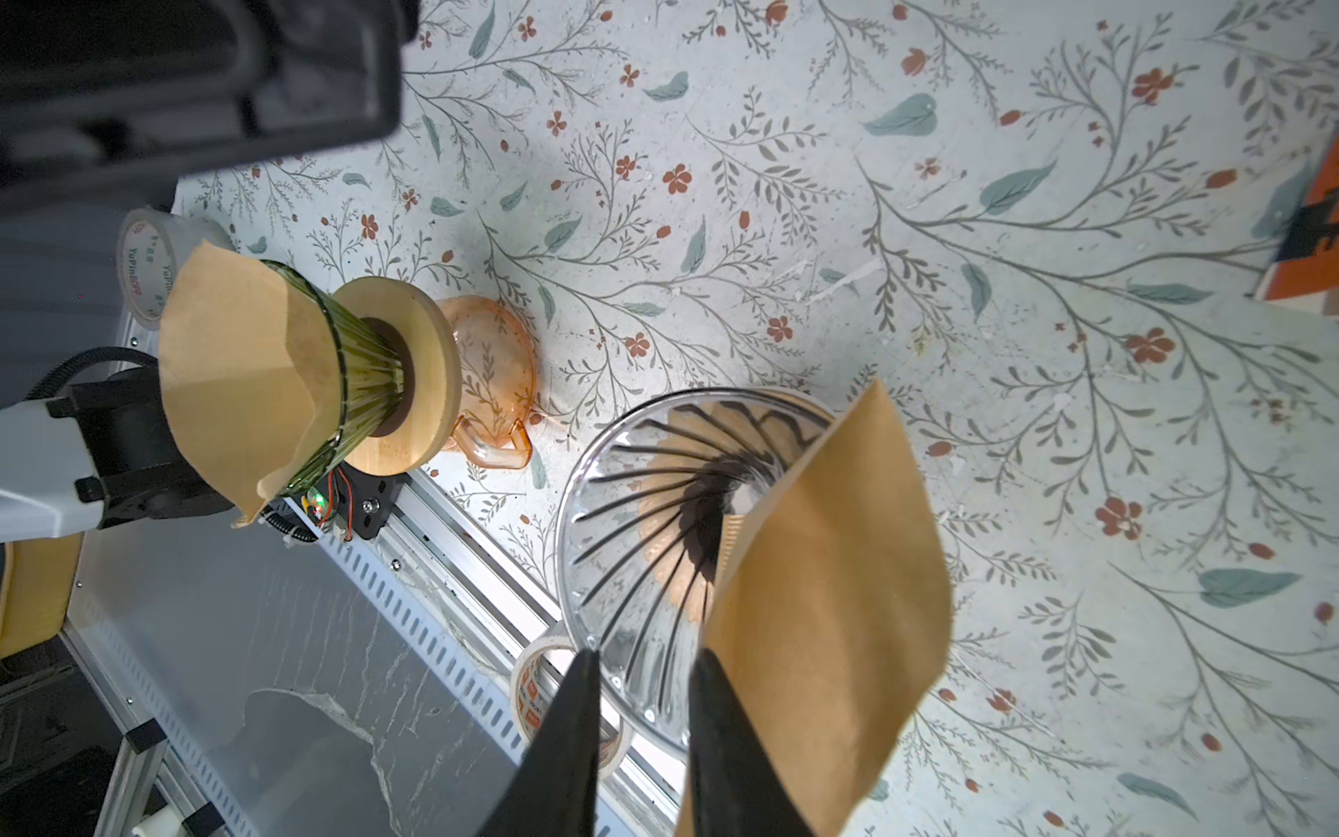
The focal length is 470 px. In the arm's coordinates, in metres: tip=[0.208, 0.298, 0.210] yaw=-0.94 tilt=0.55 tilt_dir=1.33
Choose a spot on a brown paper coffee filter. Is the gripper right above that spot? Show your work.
Brown paper coffee filter: pixel (248, 364)
Where the gripper would land: (764, 479)
Error right in the picture ~ -0.182 m
Error up in the picture ~ 0.062 m
Picture right, in the arm's axes = (cos(yaw), sin(yaw)) = (cos(-0.94), sin(-0.94)) = (0.590, -0.808)
Picture up, in the arm's axes = (-sin(yaw), cos(yaw)) = (0.808, 0.590)
Move = error right * picture right + error up * picture up = -0.182 * (0.590, -0.808) + 0.062 * (0.808, 0.590) = (-0.057, 0.184) m
New position = tip + move = (0.208, 0.298) + (-0.057, 0.184) = (0.151, 0.482) m
Length of the move = sqrt((-0.057)**2 + 0.184**2) = 0.193 m
Lined up (within 0.02 m)? 0.193 >= 0.02, so no
